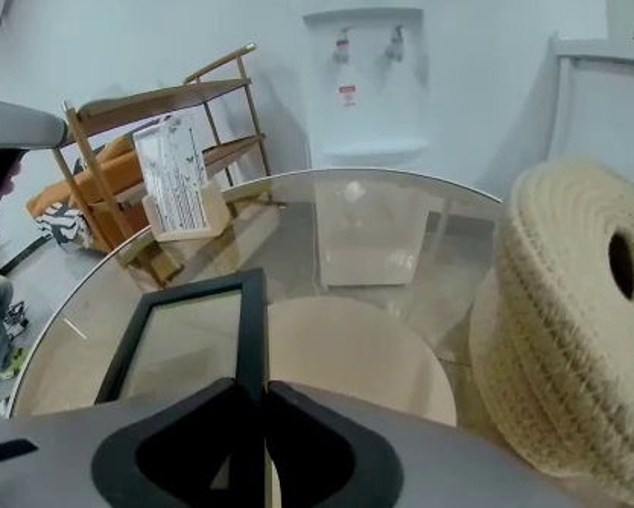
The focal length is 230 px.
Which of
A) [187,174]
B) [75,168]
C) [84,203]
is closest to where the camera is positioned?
[187,174]

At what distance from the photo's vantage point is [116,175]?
0.710 m

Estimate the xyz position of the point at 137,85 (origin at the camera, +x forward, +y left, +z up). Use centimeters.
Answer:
(91.2, 96.9, 103.7)

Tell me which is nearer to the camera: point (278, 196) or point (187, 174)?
point (187, 174)

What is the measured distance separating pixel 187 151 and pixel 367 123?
43.6 cm

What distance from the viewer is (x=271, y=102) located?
2.955ft

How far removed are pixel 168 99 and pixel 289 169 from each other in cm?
65.5

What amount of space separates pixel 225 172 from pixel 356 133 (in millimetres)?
840

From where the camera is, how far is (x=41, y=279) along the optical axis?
3.374 feet

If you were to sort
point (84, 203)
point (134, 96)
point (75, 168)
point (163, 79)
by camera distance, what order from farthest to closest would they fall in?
point (75, 168)
point (163, 79)
point (84, 203)
point (134, 96)

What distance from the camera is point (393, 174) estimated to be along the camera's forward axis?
1.261 ft

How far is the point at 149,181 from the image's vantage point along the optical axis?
0.781 ft

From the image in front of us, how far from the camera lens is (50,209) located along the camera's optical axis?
38.65 inches

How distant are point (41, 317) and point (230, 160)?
154.3 centimetres

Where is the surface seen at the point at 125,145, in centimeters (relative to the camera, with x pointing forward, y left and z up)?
(75.0, 82.6, 52.3)

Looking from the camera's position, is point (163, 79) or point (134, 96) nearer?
point (134, 96)

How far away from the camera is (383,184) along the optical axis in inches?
15.05

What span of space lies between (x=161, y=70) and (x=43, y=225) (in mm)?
1437

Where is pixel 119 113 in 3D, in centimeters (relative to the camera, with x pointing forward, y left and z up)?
(37.1, 44.4, 35.8)

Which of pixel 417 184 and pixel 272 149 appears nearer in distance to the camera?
pixel 417 184

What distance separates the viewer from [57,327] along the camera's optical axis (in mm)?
149

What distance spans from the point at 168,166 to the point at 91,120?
35.2 cm

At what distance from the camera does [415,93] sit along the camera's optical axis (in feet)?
1.523
